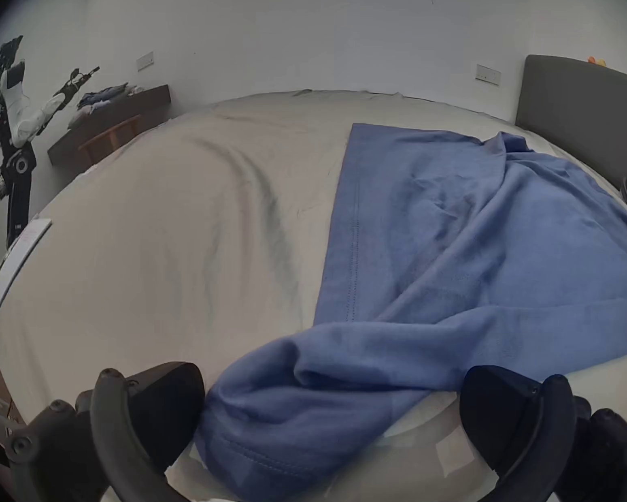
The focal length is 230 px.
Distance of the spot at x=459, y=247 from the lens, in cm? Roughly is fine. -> About 13 cm.
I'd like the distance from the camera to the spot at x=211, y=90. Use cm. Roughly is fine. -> About 115 cm.
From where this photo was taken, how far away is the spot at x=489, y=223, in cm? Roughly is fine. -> About 14 cm.
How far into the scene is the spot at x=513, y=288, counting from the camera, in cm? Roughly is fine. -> About 11 cm.
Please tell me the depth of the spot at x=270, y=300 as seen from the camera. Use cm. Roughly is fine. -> About 12 cm.
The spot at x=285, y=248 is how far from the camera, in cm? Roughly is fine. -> About 15 cm.
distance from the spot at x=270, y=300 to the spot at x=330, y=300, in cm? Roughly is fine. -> About 3 cm.
